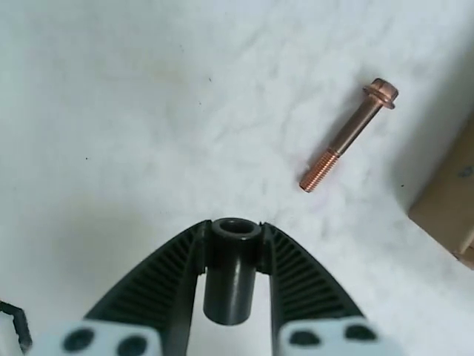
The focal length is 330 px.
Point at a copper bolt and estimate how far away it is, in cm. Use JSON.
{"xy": [349, 133], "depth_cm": 19.1}
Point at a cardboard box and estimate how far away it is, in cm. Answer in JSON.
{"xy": [451, 202], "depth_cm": 18.0}
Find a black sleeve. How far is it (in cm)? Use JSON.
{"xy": [231, 275], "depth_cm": 12.5}
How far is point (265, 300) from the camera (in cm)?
23.3
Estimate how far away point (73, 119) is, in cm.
20.2
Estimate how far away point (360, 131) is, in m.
0.19
